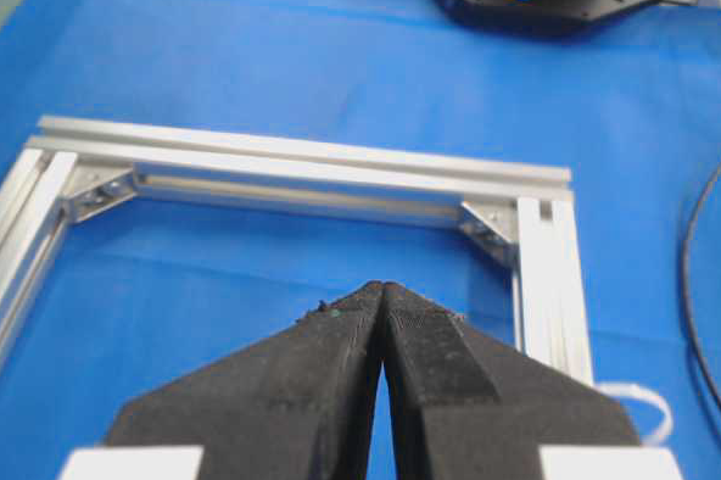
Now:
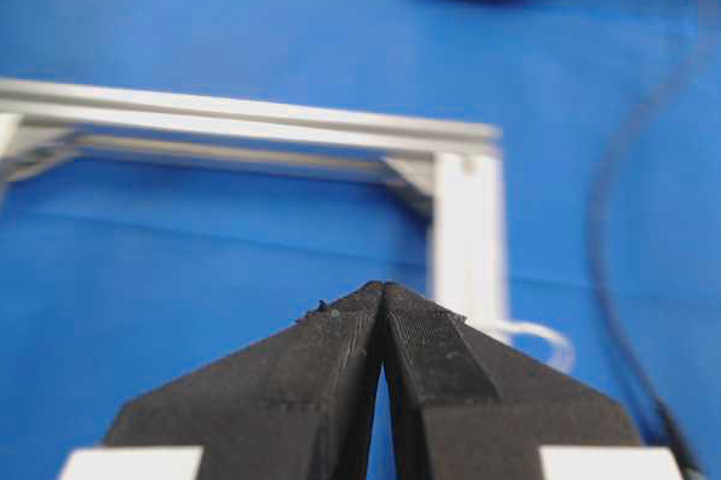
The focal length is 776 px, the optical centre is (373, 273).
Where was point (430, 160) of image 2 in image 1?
[504, 204]
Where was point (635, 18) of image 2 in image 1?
[709, 59]
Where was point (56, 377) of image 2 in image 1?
hidden
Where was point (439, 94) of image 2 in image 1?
[508, 136]
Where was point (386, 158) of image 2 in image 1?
[458, 202]
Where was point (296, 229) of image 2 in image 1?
[363, 276]
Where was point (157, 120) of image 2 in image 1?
[219, 160]
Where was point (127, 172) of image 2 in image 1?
[185, 214]
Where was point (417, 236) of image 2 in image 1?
[497, 286]
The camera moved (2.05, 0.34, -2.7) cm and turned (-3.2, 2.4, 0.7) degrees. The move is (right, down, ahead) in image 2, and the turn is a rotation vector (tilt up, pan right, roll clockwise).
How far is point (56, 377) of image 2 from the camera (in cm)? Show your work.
Match in image 1: hidden, so can't triangulate
Estimated depth ≈ 36.0 cm
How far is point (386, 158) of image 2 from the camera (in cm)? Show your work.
Match in image 1: (458, 202)
Lens distortion: small
Without the rotation = (458, 202) rotated by (3.2, -2.4, -0.7) degrees = (425, 158)
Disparity in x = 425 − 386 = 39 px
Pixels from centre = 425 − 373 = 52 px
Depth = (focal length × move right − pixels from centre × move ahead) ÷ disparity = (776 × 2.05 − 52 × (-2.7)) ÷ 39 = (1590.8 − (-140.4)) ÷ 39 = 1731.2 ÷ 39 = 44.4 cm
